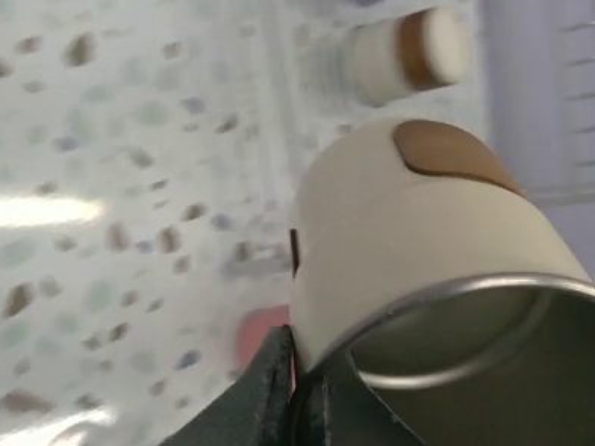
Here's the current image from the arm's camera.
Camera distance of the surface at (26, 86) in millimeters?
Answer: 369
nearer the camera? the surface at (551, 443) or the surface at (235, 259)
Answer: surface at (551, 443)
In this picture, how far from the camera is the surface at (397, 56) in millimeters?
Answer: 514
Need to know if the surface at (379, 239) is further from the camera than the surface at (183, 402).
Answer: nope
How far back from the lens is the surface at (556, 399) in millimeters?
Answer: 147
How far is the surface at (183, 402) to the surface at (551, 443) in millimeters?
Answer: 331
